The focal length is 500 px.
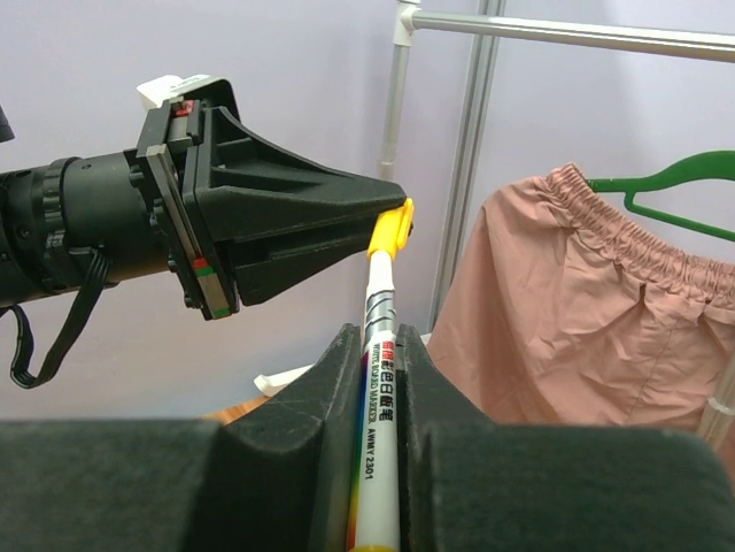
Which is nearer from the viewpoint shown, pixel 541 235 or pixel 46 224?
pixel 46 224

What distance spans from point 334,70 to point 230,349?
1.418 feet

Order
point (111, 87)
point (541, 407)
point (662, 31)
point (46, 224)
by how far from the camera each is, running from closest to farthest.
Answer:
point (46, 224), point (662, 31), point (541, 407), point (111, 87)

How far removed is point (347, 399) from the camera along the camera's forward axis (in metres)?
0.095

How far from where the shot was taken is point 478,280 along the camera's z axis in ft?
1.689

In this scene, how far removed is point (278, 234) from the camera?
20.9 centimetres

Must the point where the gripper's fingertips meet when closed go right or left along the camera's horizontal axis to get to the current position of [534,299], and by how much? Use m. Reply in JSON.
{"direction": "right", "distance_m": 0.159}

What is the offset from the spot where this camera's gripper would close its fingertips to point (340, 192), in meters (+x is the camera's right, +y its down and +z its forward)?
(-0.015, -0.053, 0.057)

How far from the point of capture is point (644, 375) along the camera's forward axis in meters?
0.440

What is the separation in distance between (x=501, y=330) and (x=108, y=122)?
48.3 centimetres

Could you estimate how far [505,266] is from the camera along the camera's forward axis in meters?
0.482

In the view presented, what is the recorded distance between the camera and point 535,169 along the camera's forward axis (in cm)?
77.9

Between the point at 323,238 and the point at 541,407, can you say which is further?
the point at 541,407

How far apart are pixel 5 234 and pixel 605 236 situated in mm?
422

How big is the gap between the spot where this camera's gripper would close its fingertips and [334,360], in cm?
3.8

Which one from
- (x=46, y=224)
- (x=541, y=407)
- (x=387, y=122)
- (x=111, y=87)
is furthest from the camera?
(x=387, y=122)

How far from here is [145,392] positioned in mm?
707

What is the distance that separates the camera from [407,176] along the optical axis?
0.832 meters

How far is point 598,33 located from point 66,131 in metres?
0.542

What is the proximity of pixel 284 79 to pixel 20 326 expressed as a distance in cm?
49.2

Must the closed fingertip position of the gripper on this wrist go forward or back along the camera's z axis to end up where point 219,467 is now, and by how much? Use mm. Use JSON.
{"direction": "back", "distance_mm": 109}

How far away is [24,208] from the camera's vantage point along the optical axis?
0.206 meters

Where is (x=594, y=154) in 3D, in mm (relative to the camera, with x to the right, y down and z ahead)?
(330, -176, 693)

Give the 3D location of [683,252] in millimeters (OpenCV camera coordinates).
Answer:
(274, -20, 407)

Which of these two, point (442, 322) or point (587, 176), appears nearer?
point (442, 322)

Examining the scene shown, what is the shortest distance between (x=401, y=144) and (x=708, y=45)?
1.596 feet

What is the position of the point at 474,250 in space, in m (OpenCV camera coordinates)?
(0.113, -0.027, 0.508)
